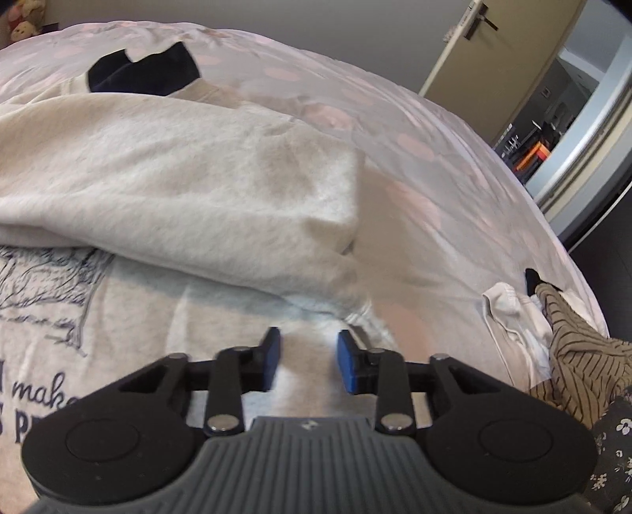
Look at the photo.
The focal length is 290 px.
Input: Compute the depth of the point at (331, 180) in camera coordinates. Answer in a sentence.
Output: The estimated depth of the point at (331, 180) from the camera is 23.4 cm.
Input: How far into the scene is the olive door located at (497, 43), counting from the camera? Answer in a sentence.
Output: The camera is separated from the olive door located at (497, 43) by 106.0 cm.
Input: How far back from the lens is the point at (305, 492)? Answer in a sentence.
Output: From where the picture was taken, the point at (305, 492) is about 3.8 cm away.
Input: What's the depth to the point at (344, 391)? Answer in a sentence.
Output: In this image, the depth of the point at (344, 391) is roughly 16.0 cm.
